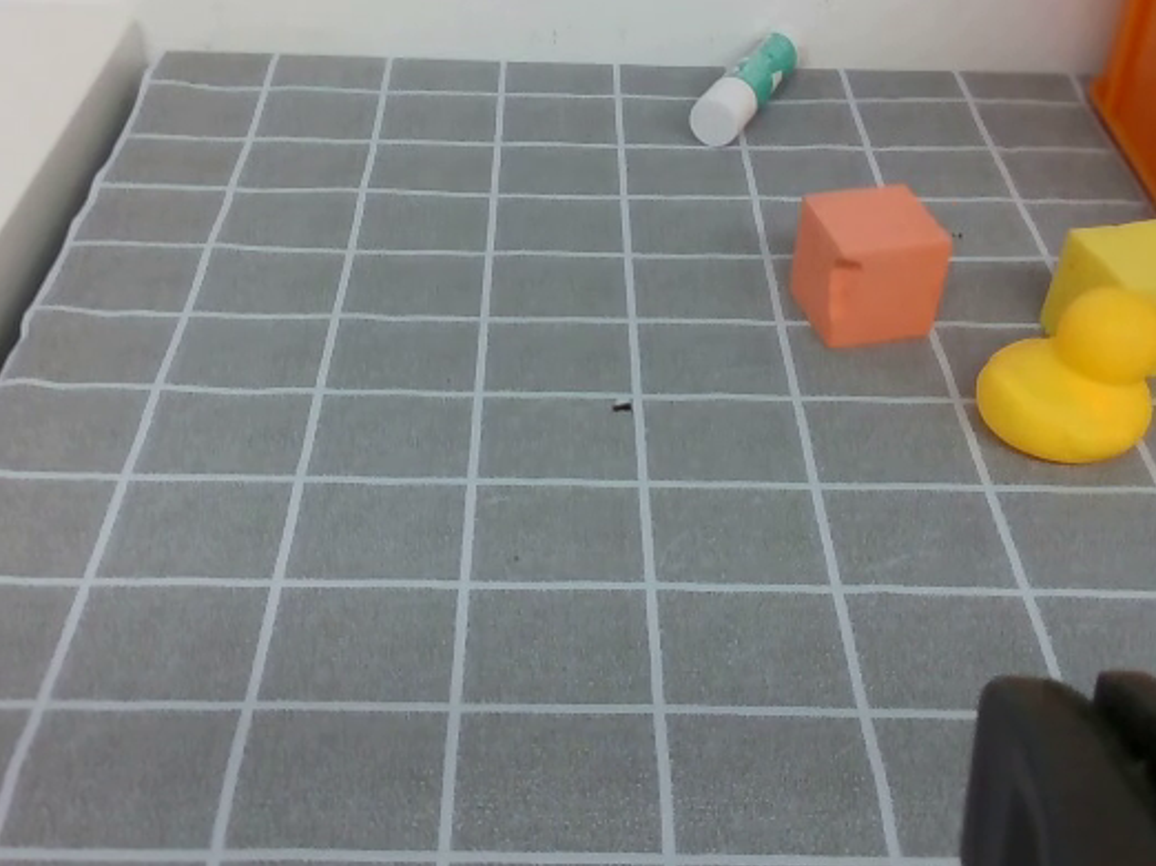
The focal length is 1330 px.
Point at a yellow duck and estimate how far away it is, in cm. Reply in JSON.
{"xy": [1066, 397], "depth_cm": 38.2}
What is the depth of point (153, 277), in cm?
45.4
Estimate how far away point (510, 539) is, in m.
0.362
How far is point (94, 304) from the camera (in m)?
0.441
